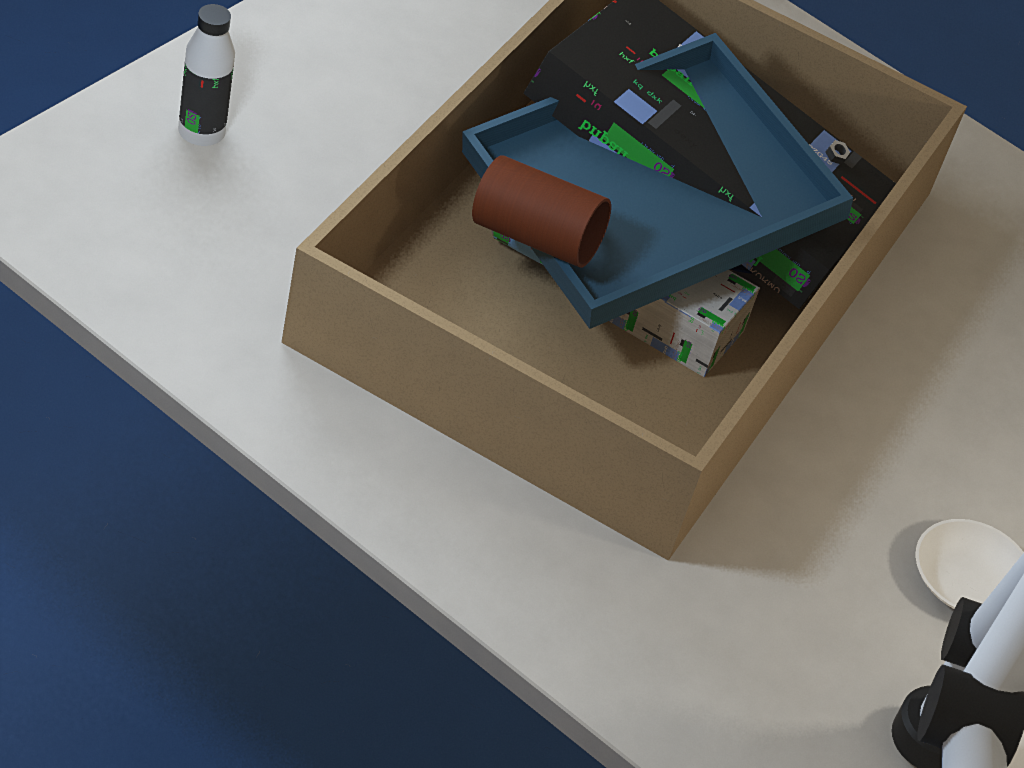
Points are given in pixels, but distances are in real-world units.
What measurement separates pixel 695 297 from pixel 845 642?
35.6 centimetres

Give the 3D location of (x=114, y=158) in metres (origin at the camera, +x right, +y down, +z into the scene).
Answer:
(-0.377, -0.214, 2.220)

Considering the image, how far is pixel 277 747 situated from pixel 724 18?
3.041 feet

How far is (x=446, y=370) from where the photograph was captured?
2.008m

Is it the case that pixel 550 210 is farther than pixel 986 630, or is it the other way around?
pixel 550 210

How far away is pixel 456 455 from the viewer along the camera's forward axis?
2.047 m

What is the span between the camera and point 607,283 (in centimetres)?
211.3

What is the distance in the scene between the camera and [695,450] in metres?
2.098

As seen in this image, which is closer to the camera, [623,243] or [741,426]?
[741,426]

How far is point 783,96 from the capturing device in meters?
2.407

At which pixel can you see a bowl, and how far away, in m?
(964,559), 2.067 m

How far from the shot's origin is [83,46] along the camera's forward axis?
329.7 centimetres

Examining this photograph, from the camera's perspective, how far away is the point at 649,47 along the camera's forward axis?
2.272 m

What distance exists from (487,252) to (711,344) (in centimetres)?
24.1

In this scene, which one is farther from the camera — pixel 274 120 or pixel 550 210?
pixel 274 120

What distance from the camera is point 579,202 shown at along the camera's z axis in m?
2.060

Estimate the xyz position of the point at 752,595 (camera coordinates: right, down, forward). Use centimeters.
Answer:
(20.6, 18.1, 200.1)

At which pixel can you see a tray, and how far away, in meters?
[665, 211], 2.166 meters

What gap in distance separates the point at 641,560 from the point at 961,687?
548 millimetres
